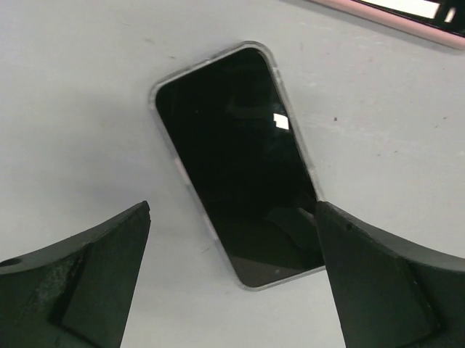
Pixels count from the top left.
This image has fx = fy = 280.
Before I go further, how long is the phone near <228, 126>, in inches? 6 inches
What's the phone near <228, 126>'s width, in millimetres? 76 millimetres
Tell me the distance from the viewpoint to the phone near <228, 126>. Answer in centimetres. 17 centimetres
